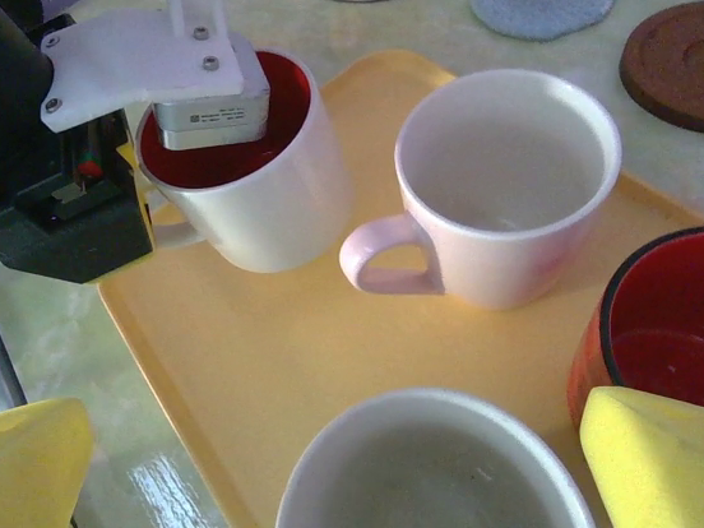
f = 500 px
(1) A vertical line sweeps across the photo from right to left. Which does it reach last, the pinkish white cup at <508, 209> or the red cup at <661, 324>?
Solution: The pinkish white cup.
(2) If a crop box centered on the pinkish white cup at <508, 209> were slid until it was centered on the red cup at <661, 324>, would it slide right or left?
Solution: Right.
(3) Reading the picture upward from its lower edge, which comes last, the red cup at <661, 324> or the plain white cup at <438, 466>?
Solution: The red cup.
